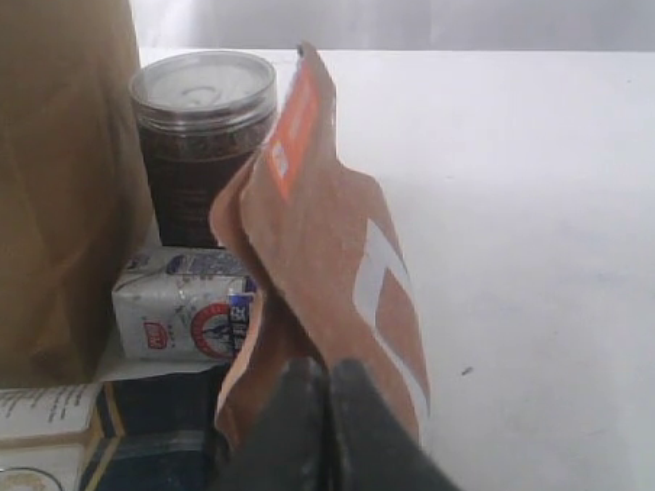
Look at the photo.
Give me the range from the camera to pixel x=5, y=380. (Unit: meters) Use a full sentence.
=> The depth of pixel x=5, y=380 is 0.360 metres.
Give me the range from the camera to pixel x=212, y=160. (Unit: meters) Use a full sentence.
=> The depth of pixel x=212, y=160 is 0.349 metres.
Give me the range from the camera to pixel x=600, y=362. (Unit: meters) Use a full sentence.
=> The depth of pixel x=600, y=362 is 0.367 metres.
